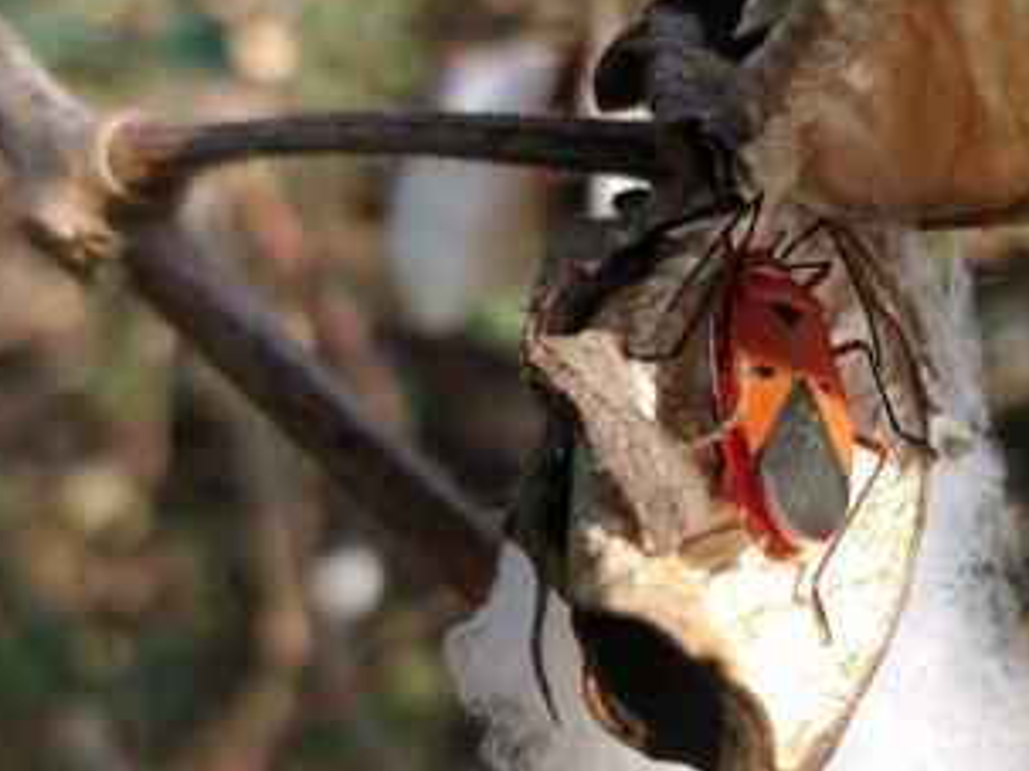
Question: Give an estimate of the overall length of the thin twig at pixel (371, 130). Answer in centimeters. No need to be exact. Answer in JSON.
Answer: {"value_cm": 3}

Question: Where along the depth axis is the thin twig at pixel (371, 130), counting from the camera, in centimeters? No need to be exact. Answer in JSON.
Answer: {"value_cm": 18}

